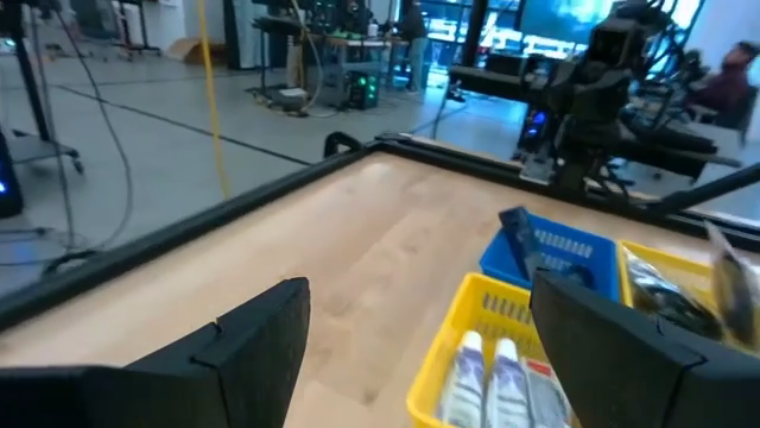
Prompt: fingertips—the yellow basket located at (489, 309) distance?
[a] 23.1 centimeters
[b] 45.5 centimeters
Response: [a]

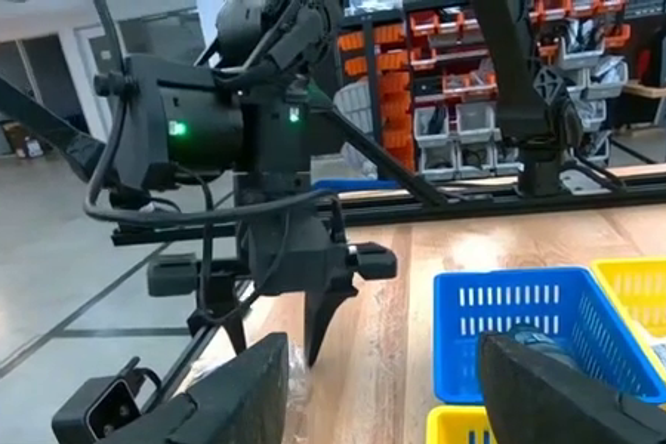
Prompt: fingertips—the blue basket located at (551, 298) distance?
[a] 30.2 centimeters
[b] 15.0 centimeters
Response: [a]

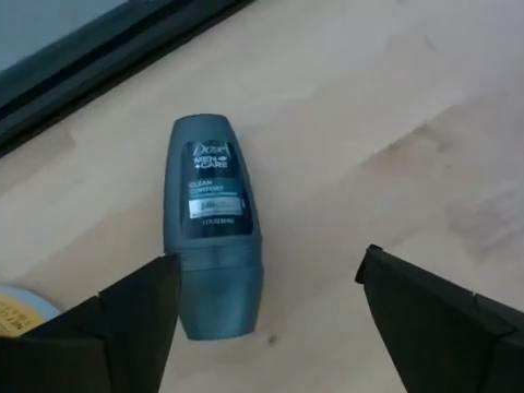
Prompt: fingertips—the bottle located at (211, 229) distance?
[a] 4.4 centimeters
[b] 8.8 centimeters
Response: [a]

